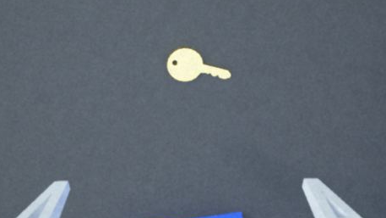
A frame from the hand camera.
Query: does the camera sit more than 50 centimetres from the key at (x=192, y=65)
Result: no
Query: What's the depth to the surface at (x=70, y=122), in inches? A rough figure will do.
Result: 9 inches
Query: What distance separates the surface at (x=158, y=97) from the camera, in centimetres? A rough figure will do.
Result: 22 centimetres
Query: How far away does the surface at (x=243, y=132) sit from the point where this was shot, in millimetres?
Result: 241 millimetres
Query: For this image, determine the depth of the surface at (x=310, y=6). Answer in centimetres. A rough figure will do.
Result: 20 centimetres
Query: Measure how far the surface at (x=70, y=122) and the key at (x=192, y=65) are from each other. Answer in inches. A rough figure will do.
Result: 4 inches
